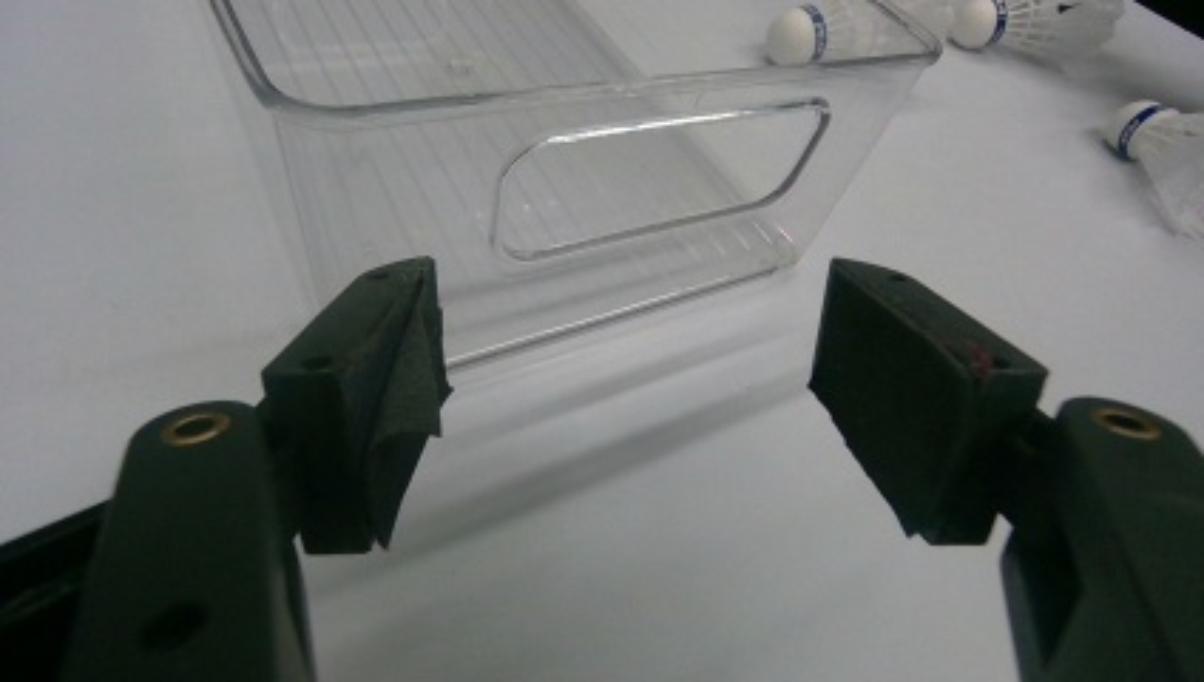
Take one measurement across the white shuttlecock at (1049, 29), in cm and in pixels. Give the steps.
Actual size ≈ 9.6 cm
Endpoints: (952, 29), (1111, 29)
Size in pixels = 1111 − 952 = 159 px
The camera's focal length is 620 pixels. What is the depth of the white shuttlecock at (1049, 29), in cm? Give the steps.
Distance = focal length × actual size / size in pixels = 620 × 9.6 / 159 = 37.4 cm
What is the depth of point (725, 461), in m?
0.163
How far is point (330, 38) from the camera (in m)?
0.238
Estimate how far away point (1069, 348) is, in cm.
22.4
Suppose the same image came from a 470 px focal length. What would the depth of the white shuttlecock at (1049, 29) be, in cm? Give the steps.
Distance = focal length × actual size / size in pixels = 470 × 9.6 / 159 = 28.4 cm
